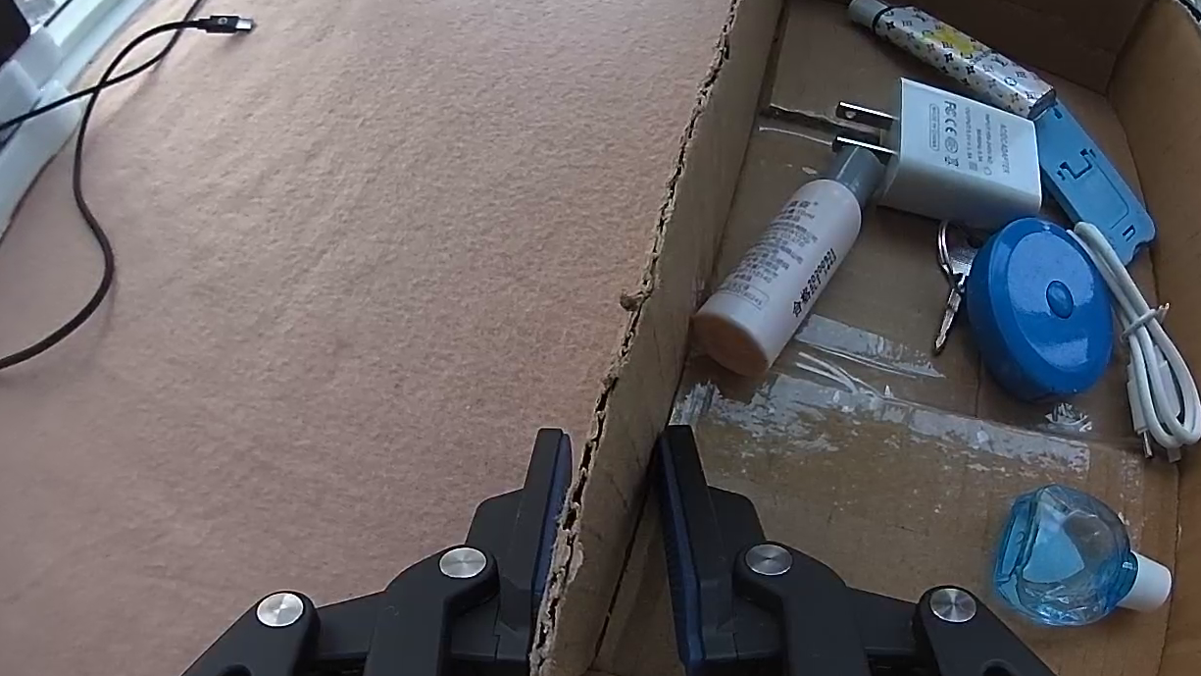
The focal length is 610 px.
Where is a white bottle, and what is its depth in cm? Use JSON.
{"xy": [781, 277], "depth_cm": 12.9}
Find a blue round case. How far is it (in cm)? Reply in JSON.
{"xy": [1036, 306], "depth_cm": 12.6}
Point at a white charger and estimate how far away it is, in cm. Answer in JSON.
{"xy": [960, 149], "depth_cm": 14.4}
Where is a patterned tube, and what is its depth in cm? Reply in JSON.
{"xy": [949, 46], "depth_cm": 17.2}
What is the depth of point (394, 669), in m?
0.057
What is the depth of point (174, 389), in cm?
14.8
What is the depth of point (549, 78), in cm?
20.0
